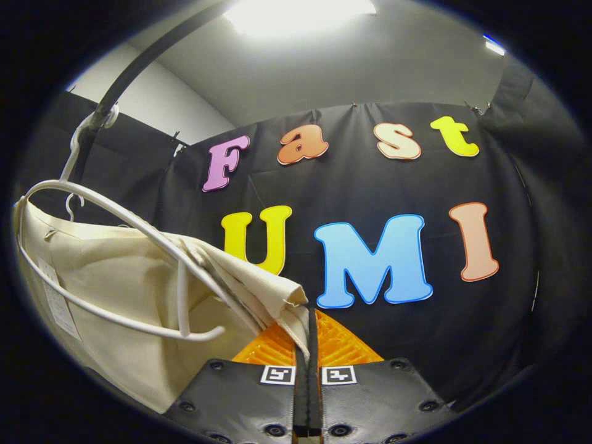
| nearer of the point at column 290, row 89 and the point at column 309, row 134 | the point at column 309, row 134 |
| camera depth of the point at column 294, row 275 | 0.61 m |
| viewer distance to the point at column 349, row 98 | 1.79 m |
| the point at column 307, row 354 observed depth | 0.08 m |
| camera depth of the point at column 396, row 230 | 0.53 m |
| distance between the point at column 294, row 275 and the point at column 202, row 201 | 0.62 m |
